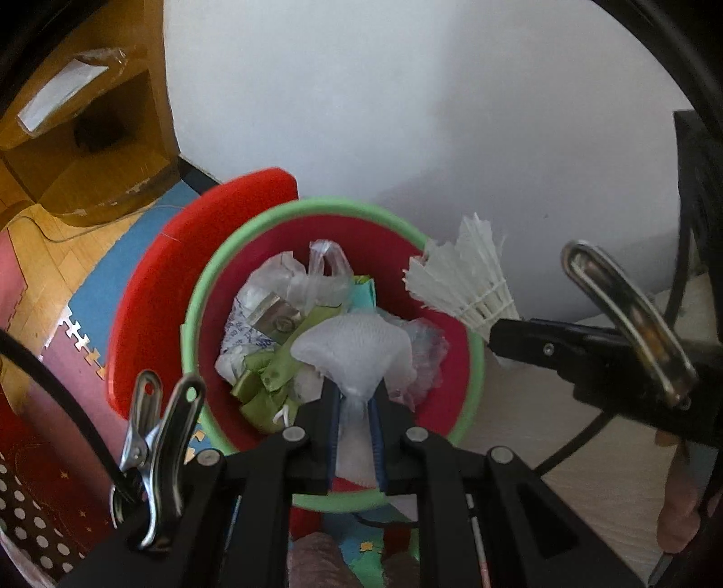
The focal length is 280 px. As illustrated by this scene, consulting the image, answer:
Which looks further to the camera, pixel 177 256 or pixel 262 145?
pixel 262 145

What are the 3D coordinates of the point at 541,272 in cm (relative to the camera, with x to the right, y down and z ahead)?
(27.0, -5.2, 32.2)

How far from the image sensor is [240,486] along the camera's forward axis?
0.064m

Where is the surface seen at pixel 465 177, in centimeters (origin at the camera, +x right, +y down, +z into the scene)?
(13.9, -15.9, 28.6)

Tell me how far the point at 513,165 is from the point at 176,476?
351 millimetres

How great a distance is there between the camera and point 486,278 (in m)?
0.128

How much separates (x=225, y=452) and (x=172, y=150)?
0.762 meters

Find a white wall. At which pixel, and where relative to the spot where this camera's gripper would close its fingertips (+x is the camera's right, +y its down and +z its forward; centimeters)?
[407, 113], offset (6.6, -25.9, 12.5)

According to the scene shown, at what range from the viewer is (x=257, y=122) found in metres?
0.374

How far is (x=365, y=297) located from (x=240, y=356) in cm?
12.3

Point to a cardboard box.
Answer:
[68, 149]

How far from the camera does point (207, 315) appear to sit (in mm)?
205

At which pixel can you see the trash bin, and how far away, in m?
[199, 290], 0.195 m

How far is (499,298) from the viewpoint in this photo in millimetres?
127

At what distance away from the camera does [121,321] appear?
0.526 feet

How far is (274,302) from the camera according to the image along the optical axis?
218 mm

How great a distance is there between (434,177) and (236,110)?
0.361 metres

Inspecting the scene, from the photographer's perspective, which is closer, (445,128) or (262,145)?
(445,128)

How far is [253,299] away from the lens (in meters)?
0.227

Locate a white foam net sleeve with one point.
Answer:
(357, 351)

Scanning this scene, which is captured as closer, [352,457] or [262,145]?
[352,457]
